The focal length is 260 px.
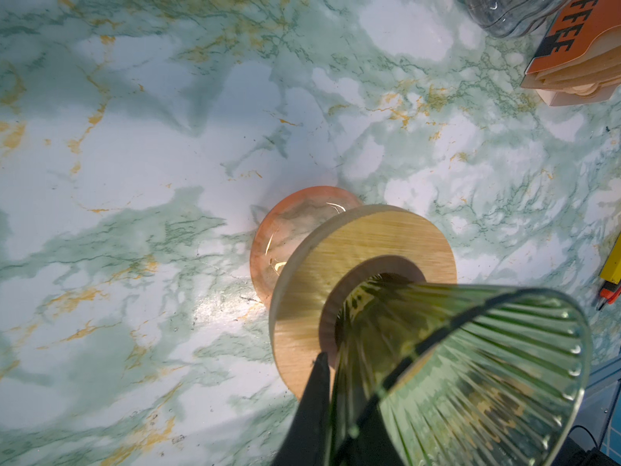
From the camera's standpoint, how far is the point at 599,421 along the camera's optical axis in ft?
1.708

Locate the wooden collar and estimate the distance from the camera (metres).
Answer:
[330,274], 0.110 metres

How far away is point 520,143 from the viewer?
0.821ft

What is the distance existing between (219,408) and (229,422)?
0.019 meters

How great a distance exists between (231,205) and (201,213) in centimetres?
2.0

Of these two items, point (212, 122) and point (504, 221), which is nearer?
point (212, 122)

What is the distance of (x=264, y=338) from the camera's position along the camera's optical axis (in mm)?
229

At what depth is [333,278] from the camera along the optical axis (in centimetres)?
11.1

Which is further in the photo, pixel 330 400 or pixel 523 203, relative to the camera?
pixel 523 203

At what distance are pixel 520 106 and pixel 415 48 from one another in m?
0.138

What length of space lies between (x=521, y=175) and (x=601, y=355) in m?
0.460

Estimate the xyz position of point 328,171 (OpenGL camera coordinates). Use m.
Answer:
(0.016, 0.045, -0.202)

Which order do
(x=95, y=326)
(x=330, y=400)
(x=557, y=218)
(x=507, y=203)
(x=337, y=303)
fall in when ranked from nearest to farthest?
(x=330, y=400)
(x=337, y=303)
(x=95, y=326)
(x=507, y=203)
(x=557, y=218)

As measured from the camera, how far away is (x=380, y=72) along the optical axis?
190 millimetres

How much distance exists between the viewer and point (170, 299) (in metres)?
0.198

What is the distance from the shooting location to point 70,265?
175mm

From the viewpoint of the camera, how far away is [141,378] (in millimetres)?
209

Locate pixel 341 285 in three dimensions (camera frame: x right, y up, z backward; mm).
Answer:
(14, -21, -113)
